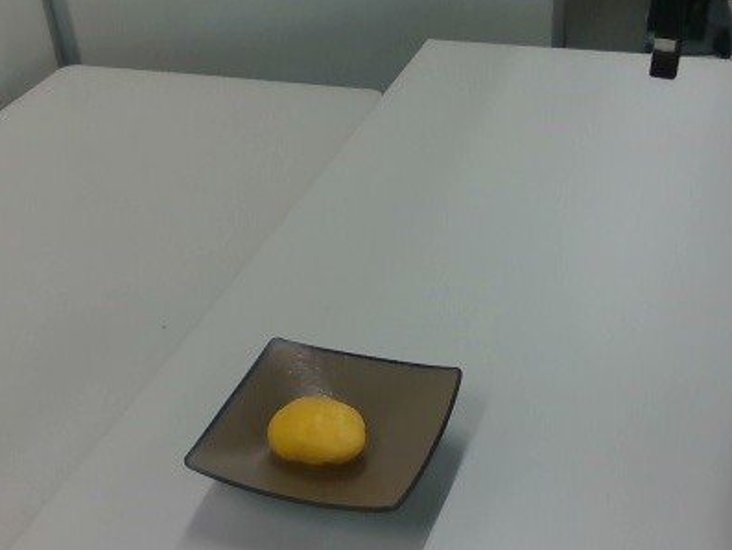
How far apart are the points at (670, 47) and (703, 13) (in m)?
0.10
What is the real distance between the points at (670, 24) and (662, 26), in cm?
0.6
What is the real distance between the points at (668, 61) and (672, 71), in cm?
1.3
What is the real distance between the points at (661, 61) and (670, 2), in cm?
5.7
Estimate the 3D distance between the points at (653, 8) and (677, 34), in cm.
2.8
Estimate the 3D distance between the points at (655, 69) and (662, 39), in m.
0.03
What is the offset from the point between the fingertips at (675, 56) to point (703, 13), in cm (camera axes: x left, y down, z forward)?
-2.8, -4.0, 1.3
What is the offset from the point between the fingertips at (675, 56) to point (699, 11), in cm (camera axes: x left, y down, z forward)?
-2.5, -4.2, 1.3
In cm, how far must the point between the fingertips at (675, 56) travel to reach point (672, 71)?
5.1
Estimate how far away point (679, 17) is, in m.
0.87
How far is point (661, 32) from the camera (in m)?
0.88
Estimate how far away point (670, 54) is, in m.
0.91
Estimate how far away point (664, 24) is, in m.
0.88
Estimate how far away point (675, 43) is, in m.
0.91
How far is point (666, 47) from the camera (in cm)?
91.0
